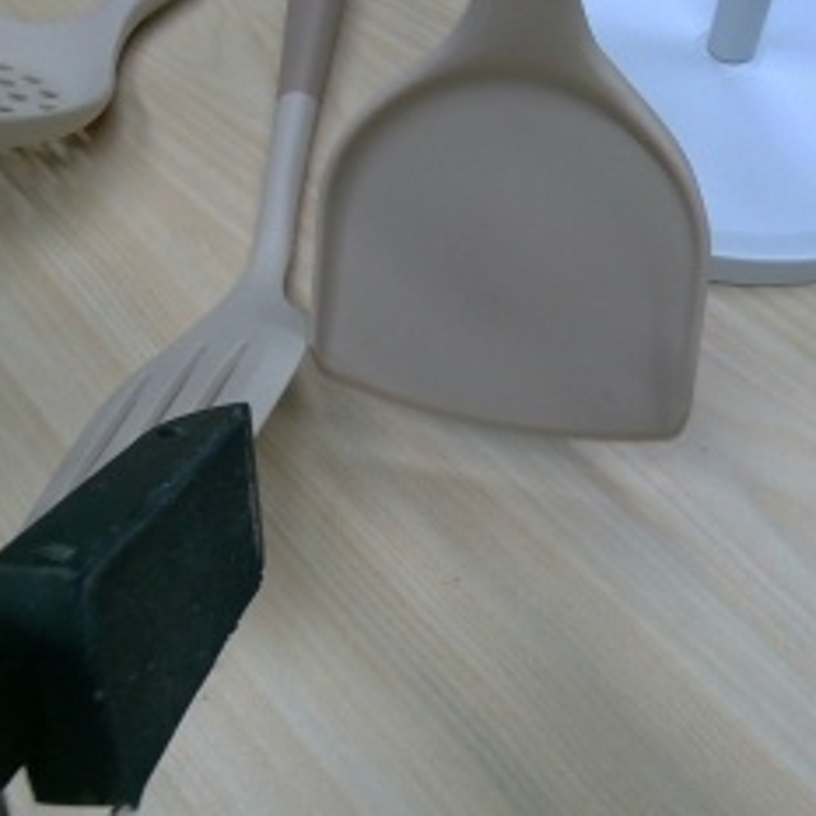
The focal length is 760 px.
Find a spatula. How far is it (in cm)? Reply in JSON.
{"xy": [516, 229], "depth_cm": 17.4}
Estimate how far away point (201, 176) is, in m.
0.273
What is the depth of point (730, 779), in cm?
18.7
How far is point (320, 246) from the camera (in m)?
0.184
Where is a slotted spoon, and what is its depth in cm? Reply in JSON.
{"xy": [232, 358], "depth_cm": 20.3}
